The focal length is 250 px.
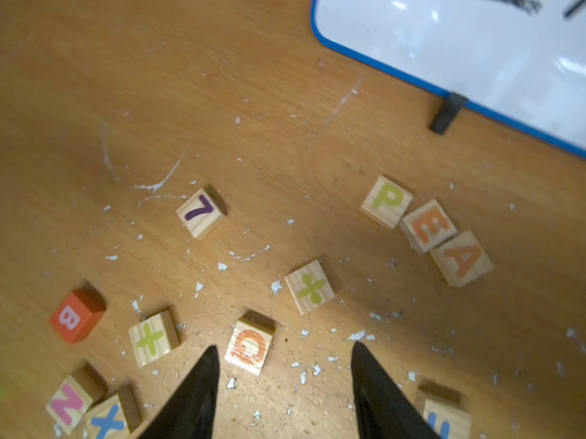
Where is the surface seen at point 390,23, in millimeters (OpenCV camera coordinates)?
(81, -154, 212)

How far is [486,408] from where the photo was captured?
184 millimetres

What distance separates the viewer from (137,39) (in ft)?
0.86

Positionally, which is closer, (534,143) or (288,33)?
(534,143)

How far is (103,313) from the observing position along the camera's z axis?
0.673 ft

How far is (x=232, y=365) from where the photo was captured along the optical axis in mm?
194

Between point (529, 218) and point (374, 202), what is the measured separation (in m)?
0.12

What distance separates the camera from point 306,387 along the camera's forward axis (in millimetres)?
190

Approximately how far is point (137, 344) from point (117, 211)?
0.378ft

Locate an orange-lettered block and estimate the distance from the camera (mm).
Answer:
(248, 351), 184 mm

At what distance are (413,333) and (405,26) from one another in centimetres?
23.0

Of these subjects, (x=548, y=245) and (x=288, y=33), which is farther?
(x=288, y=33)

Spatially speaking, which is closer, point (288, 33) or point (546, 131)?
point (546, 131)

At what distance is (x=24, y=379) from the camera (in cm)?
19.8

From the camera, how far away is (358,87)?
0.24 m

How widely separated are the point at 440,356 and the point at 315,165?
16.8 cm

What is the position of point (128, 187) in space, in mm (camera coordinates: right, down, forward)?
(-161, -29, 227)

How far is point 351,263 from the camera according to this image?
0.675 ft
